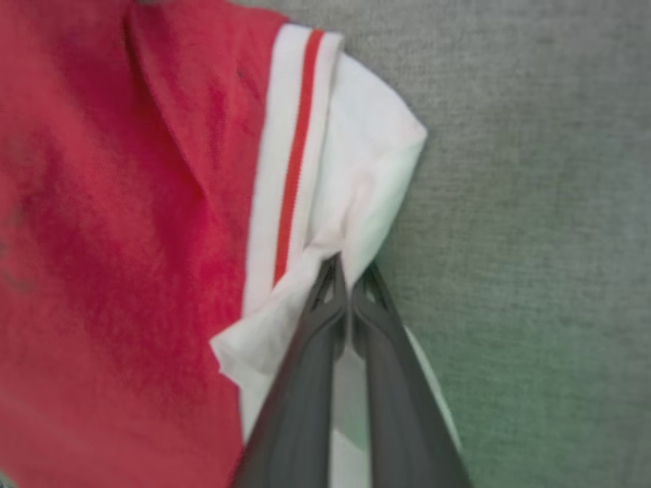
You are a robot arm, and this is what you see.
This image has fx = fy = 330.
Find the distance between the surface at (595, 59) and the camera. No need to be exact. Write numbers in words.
seven centimetres
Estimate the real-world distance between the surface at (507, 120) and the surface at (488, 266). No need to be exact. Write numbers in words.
four centimetres
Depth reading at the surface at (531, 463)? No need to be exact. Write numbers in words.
nine centimetres
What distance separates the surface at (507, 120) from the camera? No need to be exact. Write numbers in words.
eight centimetres
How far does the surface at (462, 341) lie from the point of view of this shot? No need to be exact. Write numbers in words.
nine centimetres
